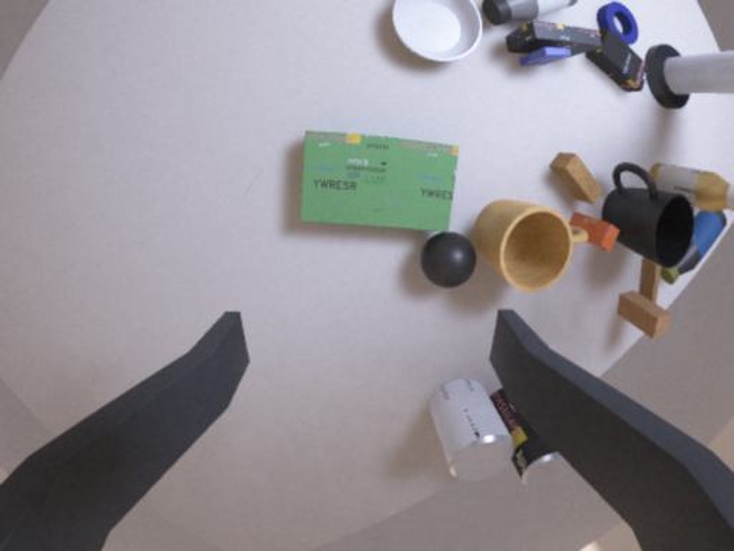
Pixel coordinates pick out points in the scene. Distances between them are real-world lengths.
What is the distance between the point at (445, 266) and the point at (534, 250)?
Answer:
About 11.2cm.
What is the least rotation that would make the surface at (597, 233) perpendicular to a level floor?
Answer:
About 0 degrees.
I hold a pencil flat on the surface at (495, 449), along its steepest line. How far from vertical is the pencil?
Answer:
About 90 degrees.
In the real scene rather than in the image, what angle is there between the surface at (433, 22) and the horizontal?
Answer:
About 0 degrees.
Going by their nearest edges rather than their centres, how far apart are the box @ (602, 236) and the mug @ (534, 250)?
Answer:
About 0.9cm.
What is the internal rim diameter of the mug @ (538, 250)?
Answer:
About 6.9cm.
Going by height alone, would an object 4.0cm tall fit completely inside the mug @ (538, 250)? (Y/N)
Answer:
Y.
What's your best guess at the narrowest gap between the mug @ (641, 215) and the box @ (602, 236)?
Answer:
About 2.3cm.
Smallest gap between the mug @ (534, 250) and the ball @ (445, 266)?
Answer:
About 0.8cm.
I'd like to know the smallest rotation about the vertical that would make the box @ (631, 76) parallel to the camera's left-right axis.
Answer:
About 24 degrees.
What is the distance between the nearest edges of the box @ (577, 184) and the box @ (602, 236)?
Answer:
About 1.3cm.
